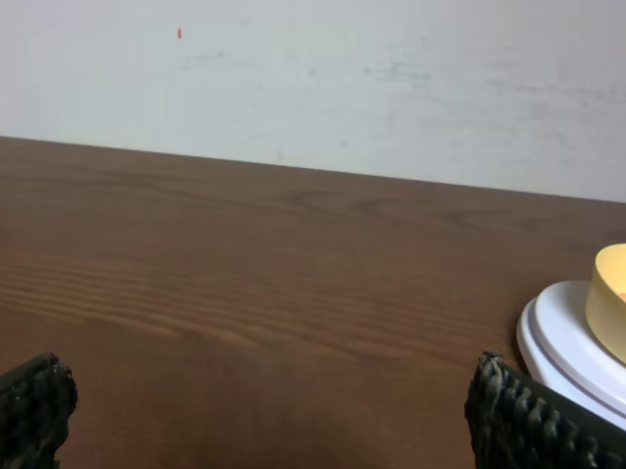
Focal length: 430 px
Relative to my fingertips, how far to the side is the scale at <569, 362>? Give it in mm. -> right by 195 millimetres
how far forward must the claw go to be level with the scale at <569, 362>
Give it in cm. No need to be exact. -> 14 centimetres
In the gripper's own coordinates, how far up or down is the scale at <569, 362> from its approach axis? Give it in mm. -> down by 127 millimetres
